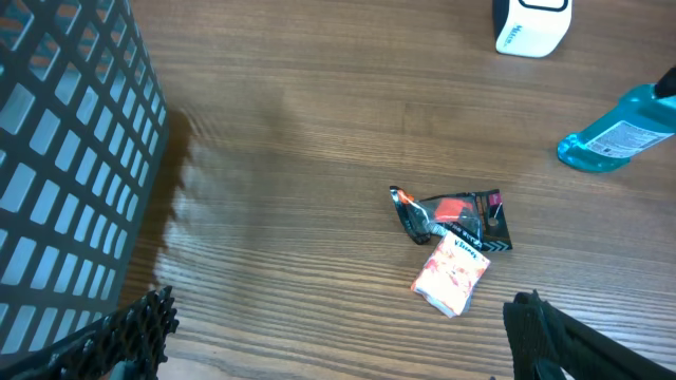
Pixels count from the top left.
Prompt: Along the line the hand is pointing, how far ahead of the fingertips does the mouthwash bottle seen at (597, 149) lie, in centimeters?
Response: approximately 31.5 centimeters

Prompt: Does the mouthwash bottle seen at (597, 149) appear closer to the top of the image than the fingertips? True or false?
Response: true

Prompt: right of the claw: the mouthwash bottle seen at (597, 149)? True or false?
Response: true

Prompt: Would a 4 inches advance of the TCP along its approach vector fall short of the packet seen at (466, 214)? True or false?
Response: true

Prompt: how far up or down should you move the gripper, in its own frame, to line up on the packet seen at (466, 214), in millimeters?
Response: 120 millimeters down

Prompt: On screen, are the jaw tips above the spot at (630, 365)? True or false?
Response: true

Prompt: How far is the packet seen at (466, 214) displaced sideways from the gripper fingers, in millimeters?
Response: 142 millimeters to the right

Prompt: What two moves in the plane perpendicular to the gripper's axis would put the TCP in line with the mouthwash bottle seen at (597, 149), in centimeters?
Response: 30.7 centimeters to the right / 6.0 centimeters down

